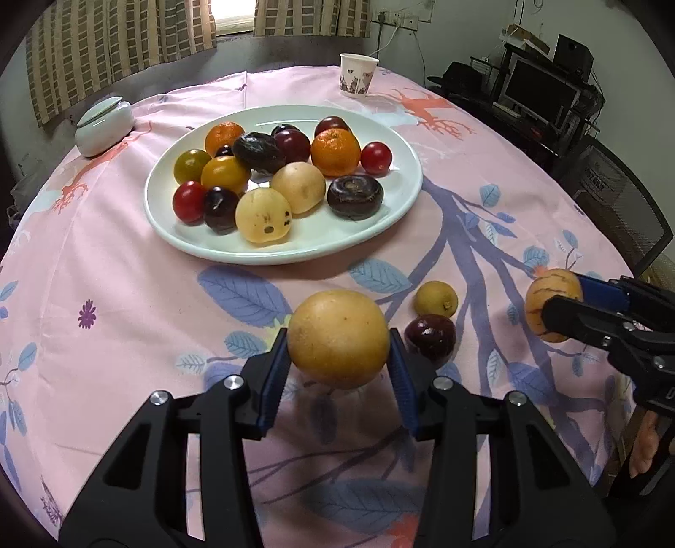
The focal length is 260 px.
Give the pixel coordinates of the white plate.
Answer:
[358, 229]

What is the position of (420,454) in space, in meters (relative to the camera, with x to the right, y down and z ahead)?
(0.044, 0.100, 0.107)

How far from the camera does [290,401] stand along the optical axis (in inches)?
4.80

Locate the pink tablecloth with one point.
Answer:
(106, 270)

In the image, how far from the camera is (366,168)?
230 millimetres

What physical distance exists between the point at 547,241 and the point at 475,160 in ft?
0.465

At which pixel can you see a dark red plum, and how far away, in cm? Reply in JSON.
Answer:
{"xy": [430, 338], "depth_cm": 12.8}

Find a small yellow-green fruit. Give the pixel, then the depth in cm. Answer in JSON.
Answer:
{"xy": [436, 298], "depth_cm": 14.5}

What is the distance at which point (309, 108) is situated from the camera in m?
0.287

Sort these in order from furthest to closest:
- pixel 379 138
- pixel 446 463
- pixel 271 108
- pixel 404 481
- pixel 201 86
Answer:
1. pixel 201 86
2. pixel 271 108
3. pixel 379 138
4. pixel 404 481
5. pixel 446 463

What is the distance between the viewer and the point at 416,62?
972mm

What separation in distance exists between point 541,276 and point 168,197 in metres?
0.282

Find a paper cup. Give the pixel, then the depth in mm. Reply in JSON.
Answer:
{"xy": [357, 76], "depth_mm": 375}

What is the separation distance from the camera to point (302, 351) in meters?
0.100

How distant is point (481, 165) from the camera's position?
0.915ft

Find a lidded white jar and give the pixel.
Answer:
(103,125)

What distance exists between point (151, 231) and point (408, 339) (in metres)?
0.225

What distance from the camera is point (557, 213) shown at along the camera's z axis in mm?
249

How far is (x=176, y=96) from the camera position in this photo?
426 millimetres

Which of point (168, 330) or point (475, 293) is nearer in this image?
point (168, 330)

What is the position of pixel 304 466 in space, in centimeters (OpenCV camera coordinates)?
(-1.6, 9.9, 10.0)

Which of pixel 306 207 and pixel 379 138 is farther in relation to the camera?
pixel 379 138

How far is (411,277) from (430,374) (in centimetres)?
10.2
